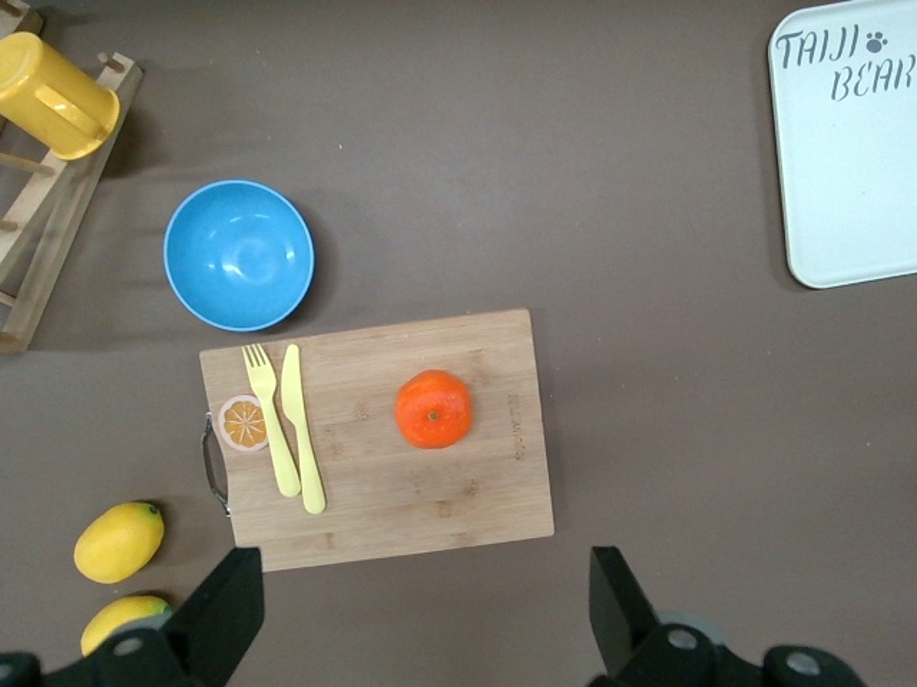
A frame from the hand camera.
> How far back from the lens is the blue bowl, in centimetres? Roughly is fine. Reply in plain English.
53cm, roughly.
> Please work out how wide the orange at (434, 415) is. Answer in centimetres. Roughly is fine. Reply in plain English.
My estimate is 7cm.
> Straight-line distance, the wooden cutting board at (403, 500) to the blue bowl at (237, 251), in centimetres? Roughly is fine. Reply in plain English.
~29cm
